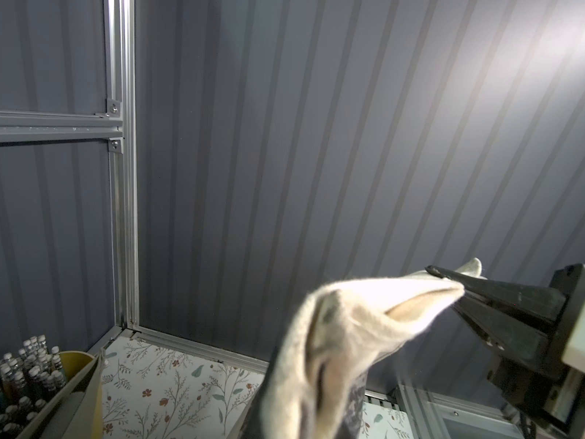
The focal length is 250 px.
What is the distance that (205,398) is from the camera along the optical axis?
1.661ft

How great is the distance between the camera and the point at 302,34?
1.358 ft

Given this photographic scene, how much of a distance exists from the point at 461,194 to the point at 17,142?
0.699 meters

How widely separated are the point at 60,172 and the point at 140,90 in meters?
0.194

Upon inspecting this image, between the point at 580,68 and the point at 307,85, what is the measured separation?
433 mm

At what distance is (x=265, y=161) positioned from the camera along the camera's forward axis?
1.602 feet

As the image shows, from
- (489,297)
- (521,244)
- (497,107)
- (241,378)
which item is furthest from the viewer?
(241,378)

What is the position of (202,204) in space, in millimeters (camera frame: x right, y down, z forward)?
(-195, -30, 533)

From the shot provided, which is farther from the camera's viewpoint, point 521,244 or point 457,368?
point 457,368

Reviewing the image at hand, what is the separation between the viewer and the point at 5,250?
1.140ft

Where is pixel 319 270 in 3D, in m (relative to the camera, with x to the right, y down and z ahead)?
(0.060, 0.107, 0.552)

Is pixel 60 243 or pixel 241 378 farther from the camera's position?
pixel 241 378

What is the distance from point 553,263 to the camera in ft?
1.599

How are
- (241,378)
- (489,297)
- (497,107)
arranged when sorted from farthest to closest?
(241,378) > (497,107) > (489,297)

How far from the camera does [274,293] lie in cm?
58.5

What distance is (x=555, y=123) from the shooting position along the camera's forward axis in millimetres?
413

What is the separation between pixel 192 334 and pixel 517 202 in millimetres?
784

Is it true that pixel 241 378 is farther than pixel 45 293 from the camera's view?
Yes

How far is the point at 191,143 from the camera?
49.4 centimetres

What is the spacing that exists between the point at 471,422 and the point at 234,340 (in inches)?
23.78

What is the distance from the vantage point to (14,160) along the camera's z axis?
0.334 meters

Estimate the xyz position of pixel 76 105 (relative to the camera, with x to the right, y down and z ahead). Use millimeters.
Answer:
(-348, -172, 400)

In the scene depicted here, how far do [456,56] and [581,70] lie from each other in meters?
0.195
